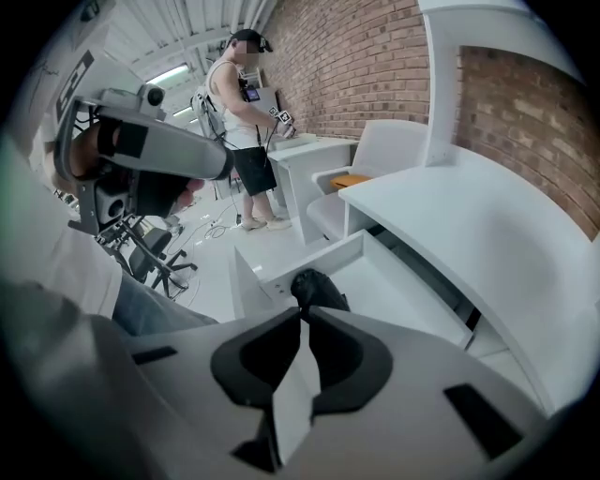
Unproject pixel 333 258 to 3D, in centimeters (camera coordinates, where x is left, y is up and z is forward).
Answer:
(-7.5, -4.7, 34.6)

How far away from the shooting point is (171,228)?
185.2 cm

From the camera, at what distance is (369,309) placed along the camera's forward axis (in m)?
0.283

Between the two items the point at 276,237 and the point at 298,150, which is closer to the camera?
the point at 298,150

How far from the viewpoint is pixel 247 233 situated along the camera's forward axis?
1522mm

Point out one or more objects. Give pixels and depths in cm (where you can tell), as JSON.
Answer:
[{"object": "white desktop", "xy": [469, 226]}, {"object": "black folded umbrella", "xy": [316, 290], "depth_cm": 26.9}, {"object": "white pulled-out drawer", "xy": [398, 282], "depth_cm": 28.0}]

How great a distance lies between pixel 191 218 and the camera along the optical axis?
84.42 inches

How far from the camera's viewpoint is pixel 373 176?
0.752 metres

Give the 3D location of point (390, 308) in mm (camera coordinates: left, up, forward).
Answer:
(-196, -157, 272)

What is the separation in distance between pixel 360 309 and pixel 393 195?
0.826 ft

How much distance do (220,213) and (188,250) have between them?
2.529 ft

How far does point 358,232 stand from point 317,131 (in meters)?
1.343

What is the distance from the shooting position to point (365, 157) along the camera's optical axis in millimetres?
754

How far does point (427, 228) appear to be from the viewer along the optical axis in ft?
0.559

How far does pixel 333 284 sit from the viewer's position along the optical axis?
11.46 inches

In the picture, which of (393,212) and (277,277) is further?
(277,277)

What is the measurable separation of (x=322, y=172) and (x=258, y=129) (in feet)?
1.670

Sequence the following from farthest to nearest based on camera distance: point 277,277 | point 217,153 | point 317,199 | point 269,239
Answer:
point 269,239
point 317,199
point 277,277
point 217,153
